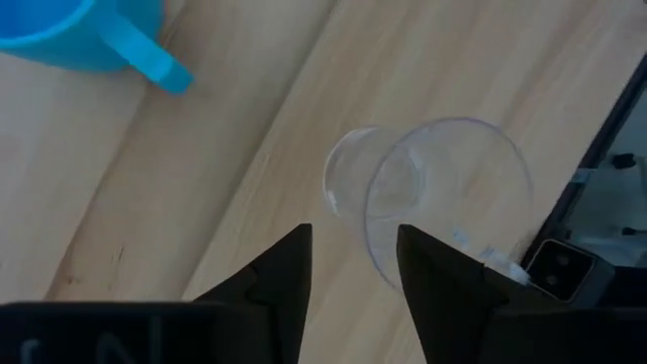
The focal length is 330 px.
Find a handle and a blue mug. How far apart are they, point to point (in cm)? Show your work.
Handle: at (140, 51), depth ≈ 13.7 cm
Blue mug: at (91, 35), depth ≈ 12.9 cm
Offset in the image plane ≈ 1.5 cm
Depth offset = 13.7 - 12.9 = 0.8 cm
Total distance = √(offset in the image plane² + depth offset²) = √(1.5² + 0.8²) = 1.7 cm
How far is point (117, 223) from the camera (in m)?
0.22
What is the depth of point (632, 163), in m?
1.29
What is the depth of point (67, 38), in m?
0.12
